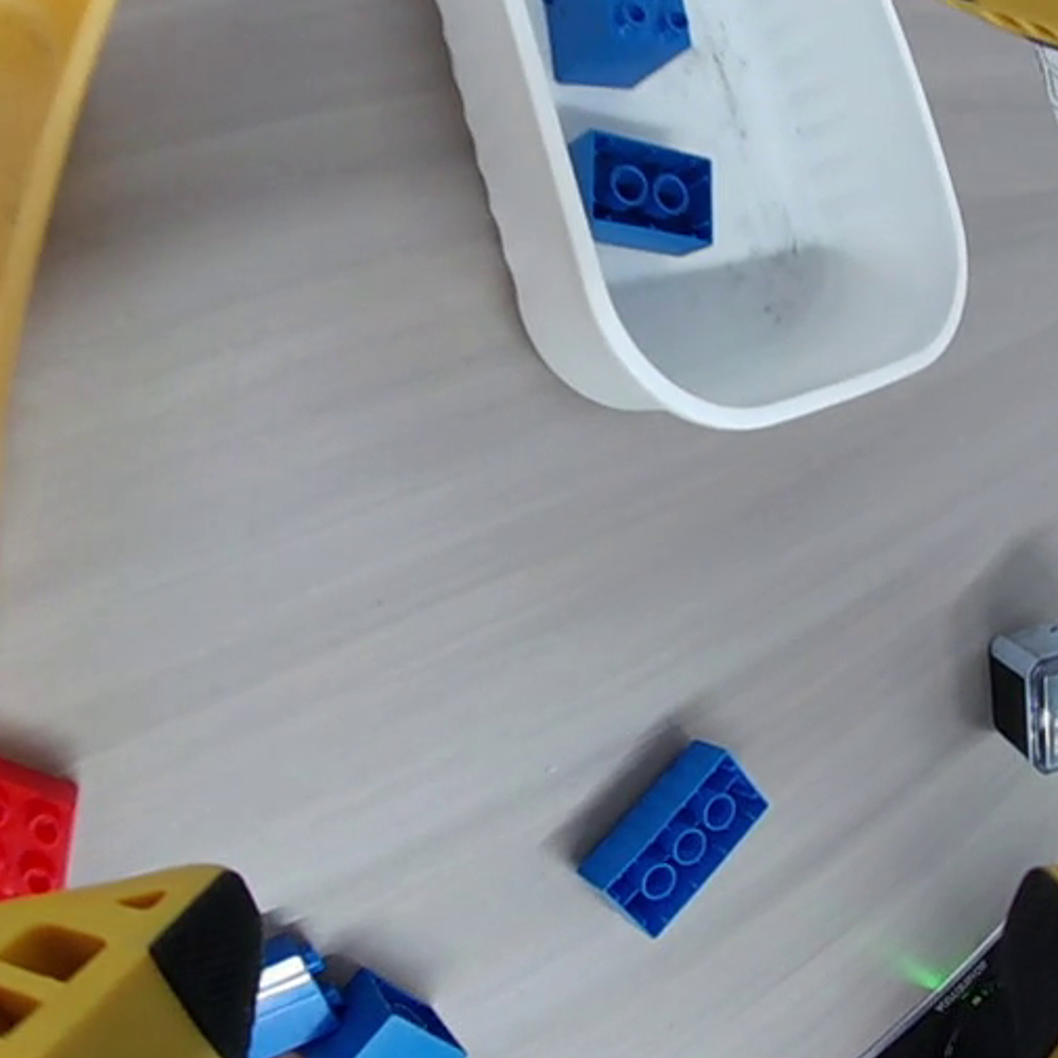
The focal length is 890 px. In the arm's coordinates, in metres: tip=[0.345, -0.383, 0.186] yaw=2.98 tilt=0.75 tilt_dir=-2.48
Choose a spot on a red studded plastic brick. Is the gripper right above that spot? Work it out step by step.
Red studded plastic brick: pixel (15, 847)
Going straight down, the gripper lands at: (288, 707)
Offset right in the picture ~ -0.085 m
Offset up in the picture ~ -0.035 m
Picture right, in the arm's axes = (cos(yaw), sin(yaw)) = (cos(2.98), sin(2.98)) = (-0.987, 0.161)
Picture up, in the arm's axes = (-sin(yaw), cos(yaw)) = (-0.161, -0.987)
Move = offset right * picture right + offset up * picture up = -0.085 * (-0.987, 0.161) + (-0.035) * (-0.161, -0.987) = (0.090, 0.021) m
Goal = tip + move = (0.345, -0.383) + (0.090, 0.021) = (0.435, -0.362) m
Distance to move = sqrt(0.090**2 + 0.021**2) = 0.092 m
Lined up (within 0.02 m)? 0.092 >= 0.02, so no
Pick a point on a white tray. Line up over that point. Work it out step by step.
White tray: pixel (826, 290)
Going straight down, the gripper lands at: (288, 707)
Offset right in the picture ~ 0.196 m
Offset up in the picture ~ 0.148 m
Picture right, in the arm's axes = (cos(yaw), sin(yaw)) = (cos(2.98), sin(2.98)) = (-0.987, 0.161)
Picture up, in the arm's axes = (-sin(yaw), cos(yaw)) = (-0.161, -0.987)
Move = offset right * picture right + offset up * picture up = 0.196 * (-0.987, 0.161) + 0.148 * (-0.161, -0.987) = (-0.217, -0.115) m
Goal = tip + move = (0.345, -0.383) + (-0.217, -0.115) = (0.128, -0.498) m
Distance to move = sqrt((-0.217)**2 + (-0.115)**2) = 0.246 m
Lined up before the move (within 0.02 m)? 0.246 >= 0.02, so no
